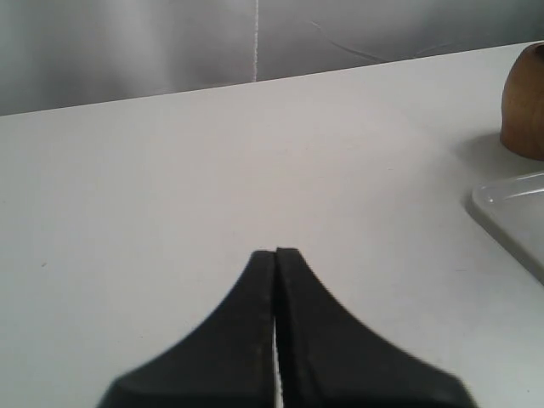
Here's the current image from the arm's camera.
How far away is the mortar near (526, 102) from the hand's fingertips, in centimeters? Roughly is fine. 40
